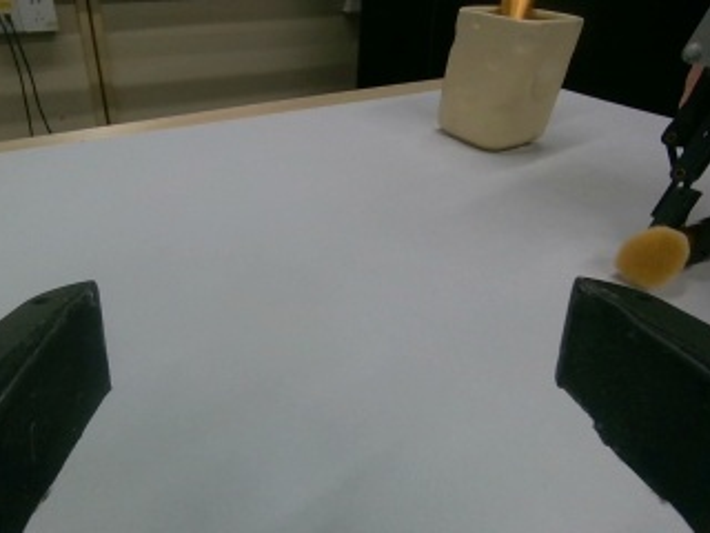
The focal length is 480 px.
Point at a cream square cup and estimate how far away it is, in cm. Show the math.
Position in the image: (511, 54)
Opposite edges: (449, 64), (559, 89)
Span in the image = √((559 − 449)² + (89 − 64)²) = 113 px
Actual span ≈ 9.7 cm
Depth = focal length × actual span / span in the image = 480 × 9.7 / 113 = 41.2 cm
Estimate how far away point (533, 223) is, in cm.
33.1
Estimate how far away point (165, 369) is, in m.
0.210
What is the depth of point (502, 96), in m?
0.404
